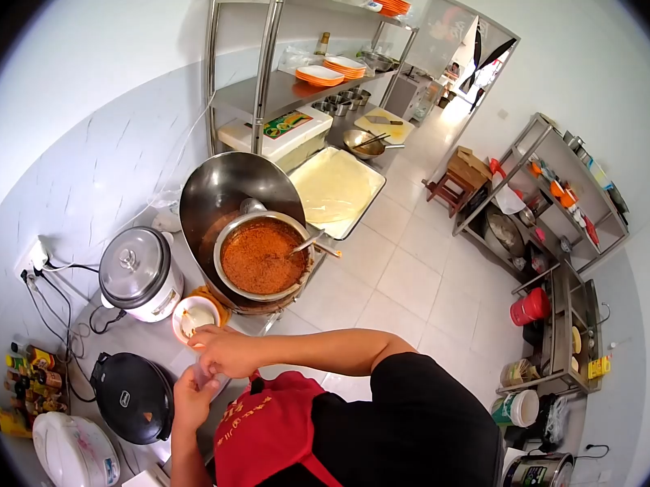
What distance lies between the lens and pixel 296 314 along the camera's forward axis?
5.096ft

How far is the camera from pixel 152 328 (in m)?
0.683

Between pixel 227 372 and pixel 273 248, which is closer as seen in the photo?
pixel 227 372

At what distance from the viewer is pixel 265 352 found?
352mm

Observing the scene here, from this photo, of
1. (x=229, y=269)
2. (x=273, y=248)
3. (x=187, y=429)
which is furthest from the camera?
(x=273, y=248)

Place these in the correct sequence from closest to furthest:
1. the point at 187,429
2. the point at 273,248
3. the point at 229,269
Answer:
the point at 187,429
the point at 229,269
the point at 273,248

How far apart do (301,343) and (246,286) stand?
32.9 centimetres

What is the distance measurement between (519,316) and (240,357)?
2.732 meters

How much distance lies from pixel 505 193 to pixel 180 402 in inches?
101.23

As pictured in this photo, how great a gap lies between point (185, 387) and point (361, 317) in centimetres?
142.8

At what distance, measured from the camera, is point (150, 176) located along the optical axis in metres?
0.694

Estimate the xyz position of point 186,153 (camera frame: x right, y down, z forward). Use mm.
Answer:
(-527, -346, 799)

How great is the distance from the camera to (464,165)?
210.7cm

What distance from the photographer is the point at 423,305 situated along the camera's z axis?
6.125 feet

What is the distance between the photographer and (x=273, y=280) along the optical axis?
0.663m

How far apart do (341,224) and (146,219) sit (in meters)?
0.774

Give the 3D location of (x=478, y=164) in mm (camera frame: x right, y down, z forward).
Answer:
(1504, -804, 2048)

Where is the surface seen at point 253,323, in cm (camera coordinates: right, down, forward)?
(-24.2, 26.8, 78.5)

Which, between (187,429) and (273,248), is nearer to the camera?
(187,429)

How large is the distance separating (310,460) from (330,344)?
0.630ft

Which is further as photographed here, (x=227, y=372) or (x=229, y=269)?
(x=229, y=269)

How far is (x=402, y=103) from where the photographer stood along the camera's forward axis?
8.424 feet

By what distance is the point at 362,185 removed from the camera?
1.115 metres
